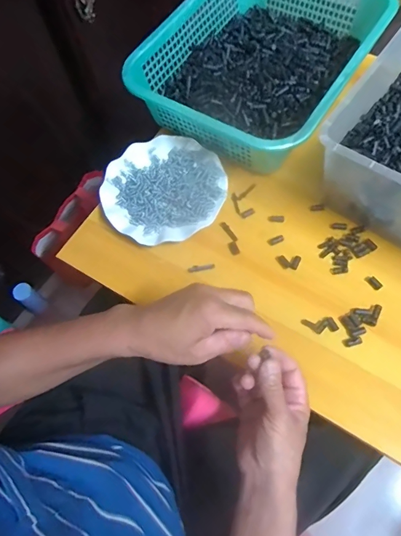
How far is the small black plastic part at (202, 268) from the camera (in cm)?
55.1
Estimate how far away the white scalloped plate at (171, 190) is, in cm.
59.4
